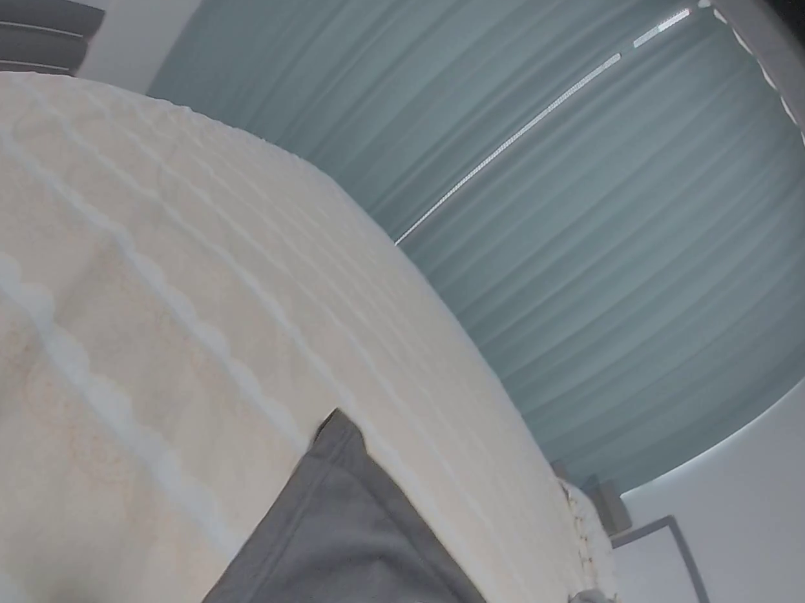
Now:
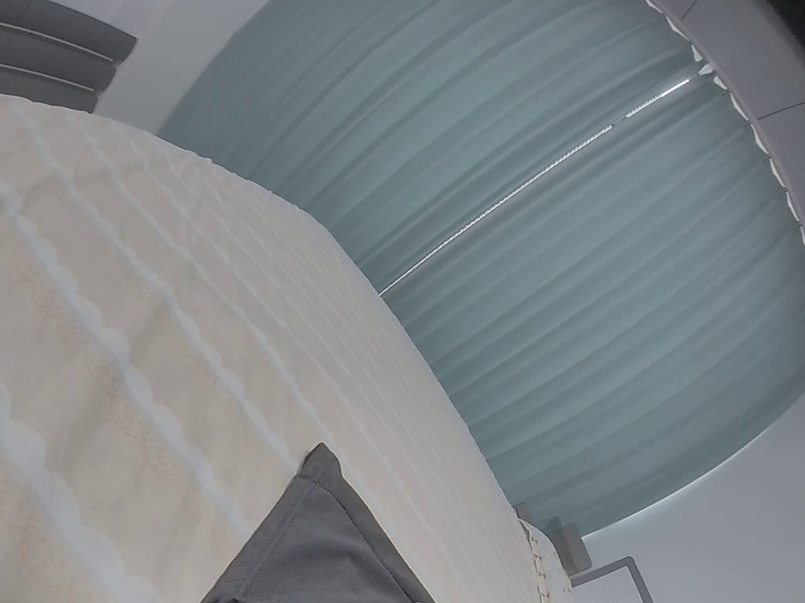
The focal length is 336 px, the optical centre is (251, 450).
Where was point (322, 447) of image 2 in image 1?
[338, 414]
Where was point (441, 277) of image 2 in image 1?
[461, 221]
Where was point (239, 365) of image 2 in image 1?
[222, 315]
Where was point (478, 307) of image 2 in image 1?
[503, 251]
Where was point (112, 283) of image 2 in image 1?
[43, 231]
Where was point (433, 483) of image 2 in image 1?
[474, 446]
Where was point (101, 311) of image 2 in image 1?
[22, 265]
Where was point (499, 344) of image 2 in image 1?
[528, 290]
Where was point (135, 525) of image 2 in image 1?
[54, 557]
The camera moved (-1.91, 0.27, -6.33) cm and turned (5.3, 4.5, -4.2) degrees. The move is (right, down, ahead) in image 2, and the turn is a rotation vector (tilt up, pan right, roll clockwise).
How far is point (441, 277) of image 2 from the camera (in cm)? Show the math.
In image 1: (461, 221)
Lens distortion: too large to triangulate
Depth ≈ 131.5 cm
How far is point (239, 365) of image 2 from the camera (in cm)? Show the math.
In image 1: (222, 315)
Lens distortion: small
Corrected for the turn = (222, 315) rotated by (-5.3, -4.5, 4.2) degrees = (205, 346)
Shift in x = 205 - 239 = -34 px
Pixels from centre = 205 - 251 = -46 px
Depth = (focal length × move right - pixels from centre × move ahead) / shift = (336 × (-1.91) - (-46) × (-6.33)) / (-34) = (-641.76 - 291.18) / (-34) = -932.94 / (-34) = 27.4 cm
